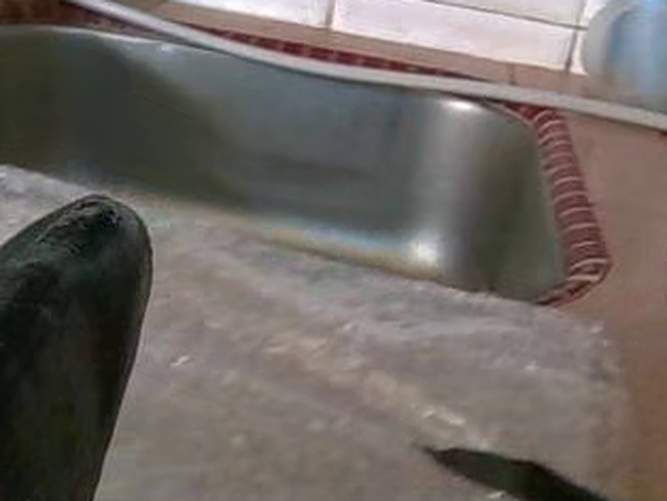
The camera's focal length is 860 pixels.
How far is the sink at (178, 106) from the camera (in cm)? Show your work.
True size ≈ 11.9 cm
Endpoints: (157, 194), (193, 50)
Apparent size = sqrt((193 - 157)^2 + (194 - 50)^2) = 148 px
Distance = focal length * true size / apparent size = 860 * 11.9 / 148 = 69.1 cm
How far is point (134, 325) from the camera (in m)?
0.100
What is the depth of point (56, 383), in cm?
7.6
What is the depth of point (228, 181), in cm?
65.9
